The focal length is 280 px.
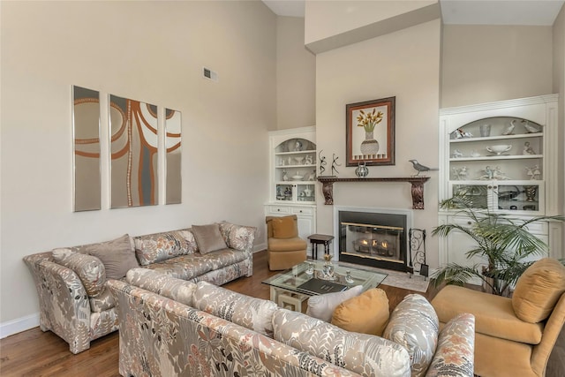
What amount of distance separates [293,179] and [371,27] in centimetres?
302

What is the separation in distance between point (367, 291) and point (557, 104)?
12.6 ft

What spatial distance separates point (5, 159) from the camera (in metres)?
2.62

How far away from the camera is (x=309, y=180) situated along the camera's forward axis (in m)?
5.73

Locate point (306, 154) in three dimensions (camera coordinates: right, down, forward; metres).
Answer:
(0.50, -0.71, 5.80)

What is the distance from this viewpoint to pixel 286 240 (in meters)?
4.50

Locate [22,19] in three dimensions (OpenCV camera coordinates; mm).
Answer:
(-2496, -1619, 2701)

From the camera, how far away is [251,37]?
551cm

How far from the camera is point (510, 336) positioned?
6.07 feet

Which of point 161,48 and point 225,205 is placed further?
point 225,205

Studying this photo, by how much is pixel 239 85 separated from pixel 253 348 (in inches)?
193

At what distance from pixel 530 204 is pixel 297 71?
4.62 m

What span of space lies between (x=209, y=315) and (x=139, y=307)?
24.2 inches

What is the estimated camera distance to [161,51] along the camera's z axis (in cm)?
393

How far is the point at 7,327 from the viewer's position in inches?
103

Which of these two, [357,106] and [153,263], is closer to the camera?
[153,263]

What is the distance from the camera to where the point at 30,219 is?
9.09 feet

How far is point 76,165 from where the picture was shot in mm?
3072

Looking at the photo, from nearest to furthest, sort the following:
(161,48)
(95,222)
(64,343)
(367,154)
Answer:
(64,343)
(95,222)
(161,48)
(367,154)

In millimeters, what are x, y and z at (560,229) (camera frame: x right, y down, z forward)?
(3324, 486, 3369)

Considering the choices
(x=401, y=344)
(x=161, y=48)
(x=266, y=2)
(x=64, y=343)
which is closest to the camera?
(x=401, y=344)

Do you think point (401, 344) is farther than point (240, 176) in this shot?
No

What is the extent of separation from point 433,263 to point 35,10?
567 cm
